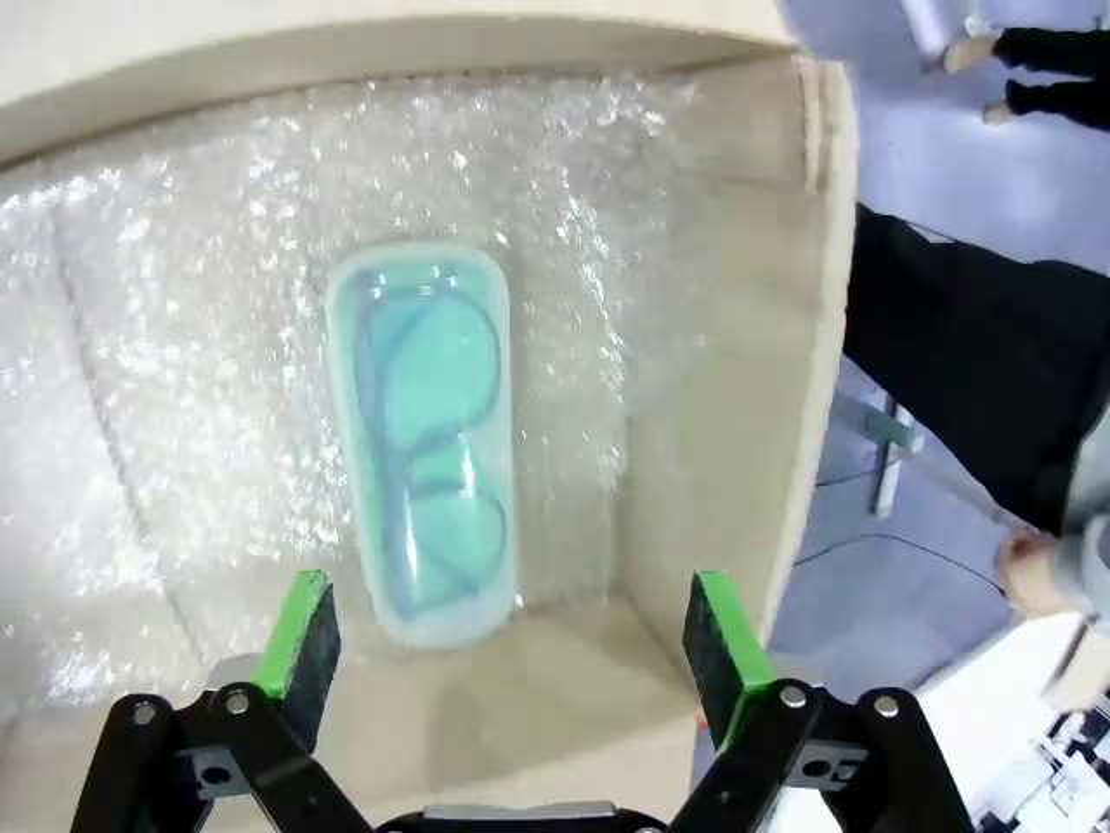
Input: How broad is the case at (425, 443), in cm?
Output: approx. 5.9 cm
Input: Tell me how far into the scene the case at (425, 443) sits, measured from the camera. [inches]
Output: approx. 8.3 in
